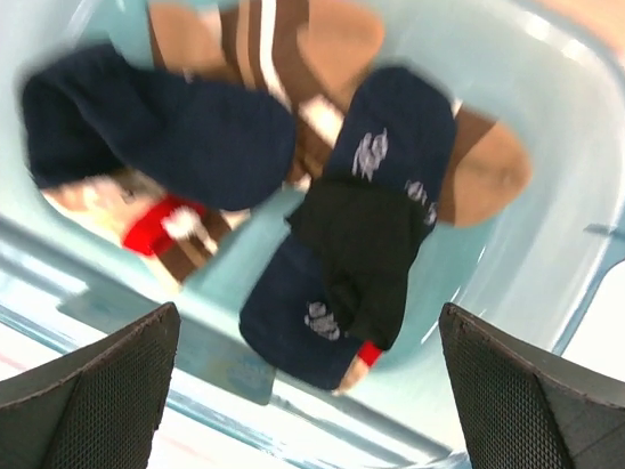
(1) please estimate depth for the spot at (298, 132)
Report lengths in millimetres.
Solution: 265 millimetres.
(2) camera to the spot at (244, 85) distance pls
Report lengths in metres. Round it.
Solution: 0.27 metres.
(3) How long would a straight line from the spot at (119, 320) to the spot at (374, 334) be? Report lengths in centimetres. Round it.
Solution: 17 centimetres.
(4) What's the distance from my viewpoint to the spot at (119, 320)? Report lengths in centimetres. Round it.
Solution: 29 centimetres.
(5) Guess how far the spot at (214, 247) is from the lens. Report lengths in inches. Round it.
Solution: 11 inches.
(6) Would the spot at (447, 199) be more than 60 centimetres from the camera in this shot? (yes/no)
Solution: No.
